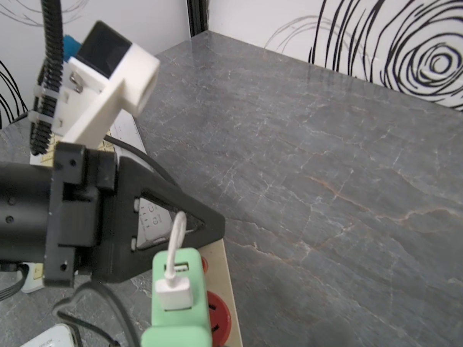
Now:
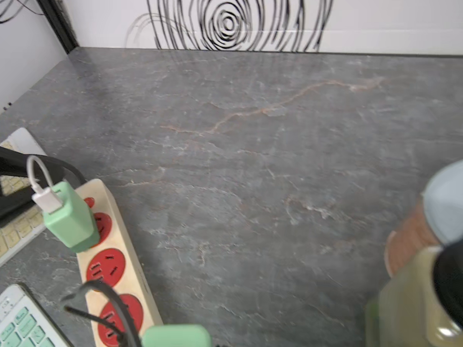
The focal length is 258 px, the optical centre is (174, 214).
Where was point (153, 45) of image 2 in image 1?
[304, 57]
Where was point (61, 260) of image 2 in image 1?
[133, 321]
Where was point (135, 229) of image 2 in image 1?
[251, 332]
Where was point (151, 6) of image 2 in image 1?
[325, 9]
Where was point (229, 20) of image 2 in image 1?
[444, 58]
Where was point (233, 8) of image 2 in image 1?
[462, 45]
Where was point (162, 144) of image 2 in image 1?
[310, 206]
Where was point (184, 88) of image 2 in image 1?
[352, 133]
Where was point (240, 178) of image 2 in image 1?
[455, 336]
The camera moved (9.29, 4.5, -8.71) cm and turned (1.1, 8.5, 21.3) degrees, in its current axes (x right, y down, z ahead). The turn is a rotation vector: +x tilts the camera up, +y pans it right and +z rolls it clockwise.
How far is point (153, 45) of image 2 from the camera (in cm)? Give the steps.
Same point in image 1: (304, 57)
Lens distortion: small, but non-square pixels can throw off triangulation
Estimated depth ≈ 53.5 cm
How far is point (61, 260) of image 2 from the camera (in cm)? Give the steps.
Same point in image 1: (133, 321)
Lens distortion: small, but non-square pixels can throw off triangulation
Estimated depth ≈ 27.9 cm
